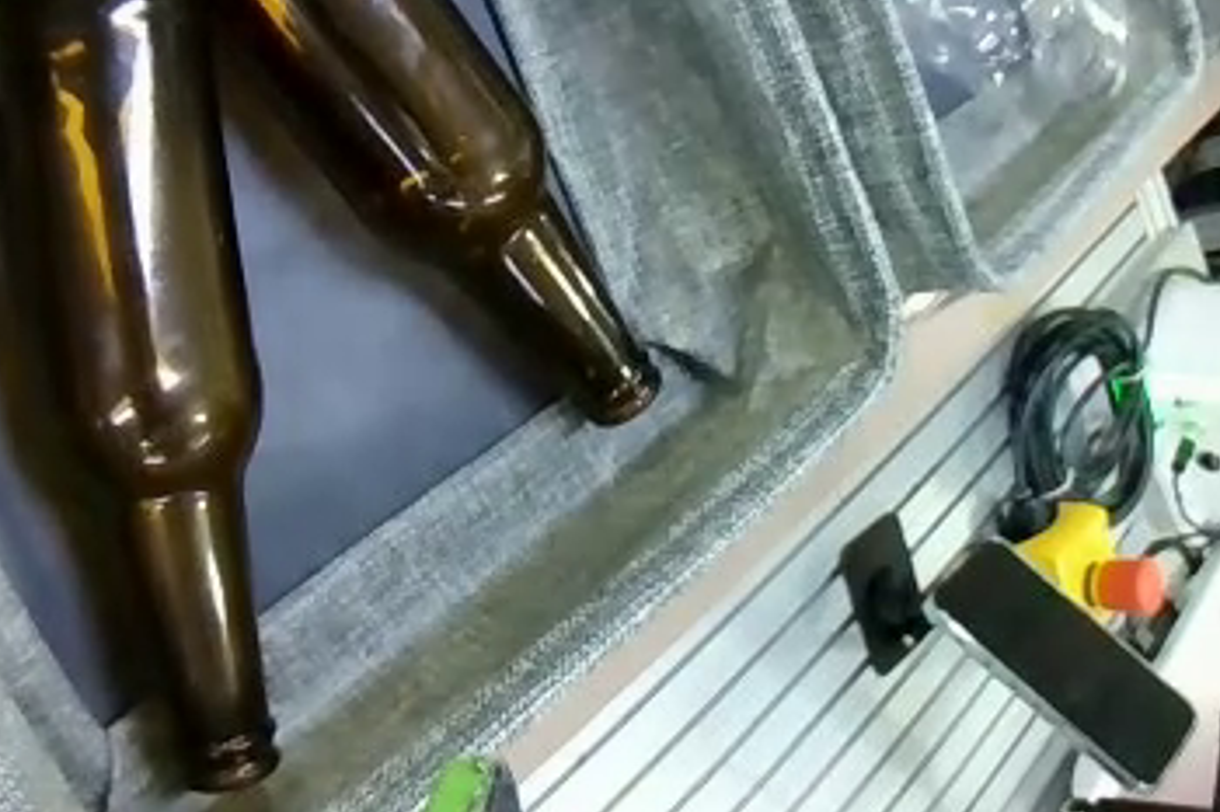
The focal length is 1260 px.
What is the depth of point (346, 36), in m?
0.30
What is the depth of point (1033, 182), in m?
0.51
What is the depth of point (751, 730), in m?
0.66
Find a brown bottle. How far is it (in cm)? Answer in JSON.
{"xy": [413, 120], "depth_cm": 31.3}
